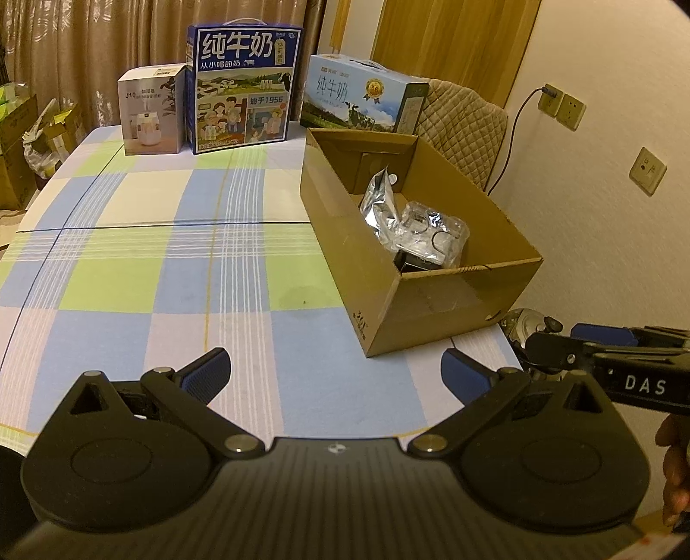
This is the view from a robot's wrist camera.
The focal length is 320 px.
Question: At what distance from the camera does the spot at (x=456, y=385) appear? Report lengths in cm. Format: JSON
Answer: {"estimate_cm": 11.9}

Question: i need the depth for the spot at (x=540, y=351)
Report lengths in cm. Format: JSON
Answer: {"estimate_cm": 16.3}

Question: The spot at (x=340, y=424) and the spot at (x=498, y=395): which of them is farther from the lens? Format: JSON
Answer: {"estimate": "spot at (x=340, y=424)"}

Question: In this picture, how far from the camera is the spot at (x=202, y=27)? Report lengths in cm. Format: JSON
Answer: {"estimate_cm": 42.3}

